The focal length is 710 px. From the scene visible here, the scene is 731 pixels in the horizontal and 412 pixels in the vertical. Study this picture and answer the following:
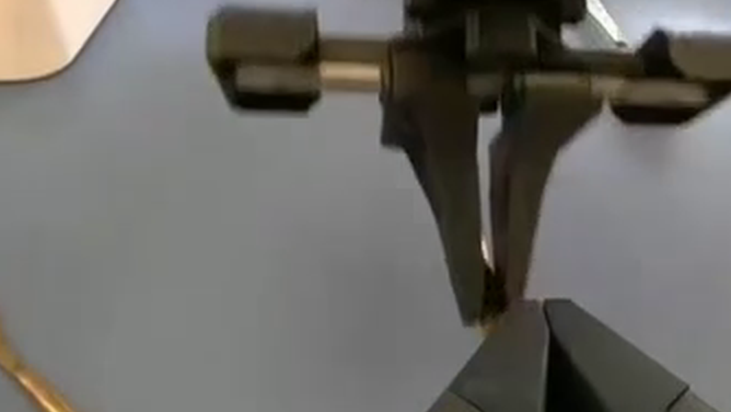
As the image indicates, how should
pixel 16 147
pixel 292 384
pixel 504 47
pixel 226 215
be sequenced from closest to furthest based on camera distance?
pixel 504 47, pixel 292 384, pixel 226 215, pixel 16 147

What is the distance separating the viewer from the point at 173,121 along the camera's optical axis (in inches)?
16.30

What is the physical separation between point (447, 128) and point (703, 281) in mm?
141

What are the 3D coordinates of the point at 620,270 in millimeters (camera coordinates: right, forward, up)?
(110, 294, -28)

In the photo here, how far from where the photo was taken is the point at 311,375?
0.265 m

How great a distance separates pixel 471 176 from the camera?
0.749 feet

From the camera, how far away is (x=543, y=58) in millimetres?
229

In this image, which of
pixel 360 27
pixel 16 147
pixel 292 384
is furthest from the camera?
pixel 360 27

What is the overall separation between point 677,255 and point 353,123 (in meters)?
0.188

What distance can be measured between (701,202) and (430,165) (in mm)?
170

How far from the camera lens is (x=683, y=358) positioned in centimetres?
25.4

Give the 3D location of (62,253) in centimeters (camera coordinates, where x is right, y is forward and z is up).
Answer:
(-13.1, 33.3, -2.1)

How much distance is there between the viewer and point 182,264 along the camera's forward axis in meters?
0.320

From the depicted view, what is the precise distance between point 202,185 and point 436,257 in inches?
5.03

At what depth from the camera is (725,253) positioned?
0.295 meters

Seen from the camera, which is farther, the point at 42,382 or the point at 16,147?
the point at 16,147

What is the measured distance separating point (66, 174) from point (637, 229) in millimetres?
283

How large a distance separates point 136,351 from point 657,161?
0.852 ft

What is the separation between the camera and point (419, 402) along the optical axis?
25.1 centimetres

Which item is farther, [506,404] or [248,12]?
[248,12]

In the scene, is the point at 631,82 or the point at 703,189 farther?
the point at 703,189

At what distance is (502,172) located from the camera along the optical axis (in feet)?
0.770

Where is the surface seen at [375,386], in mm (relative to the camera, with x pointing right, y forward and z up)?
(4, 258, -65)
